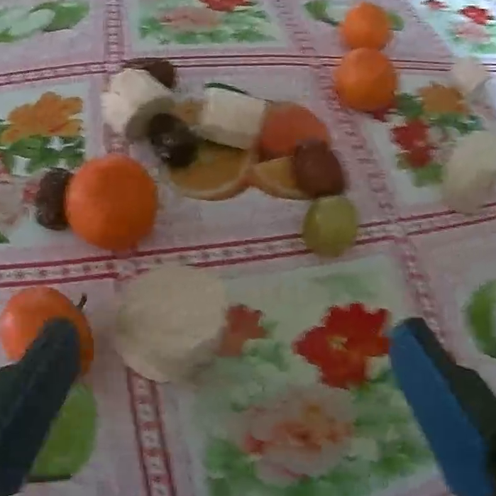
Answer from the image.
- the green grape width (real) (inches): 0.9
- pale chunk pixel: x=170, y=324
